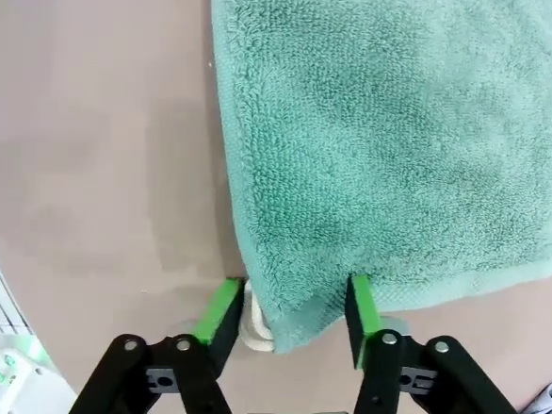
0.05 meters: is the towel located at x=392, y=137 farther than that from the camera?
Yes.

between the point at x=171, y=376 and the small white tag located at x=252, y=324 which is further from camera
small white tag located at x=252, y=324

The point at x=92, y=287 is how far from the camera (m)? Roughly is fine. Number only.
0.14

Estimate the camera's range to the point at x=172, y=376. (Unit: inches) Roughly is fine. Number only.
4

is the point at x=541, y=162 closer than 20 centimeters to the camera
Yes.

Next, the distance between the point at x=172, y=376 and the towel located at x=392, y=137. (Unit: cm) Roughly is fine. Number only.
11

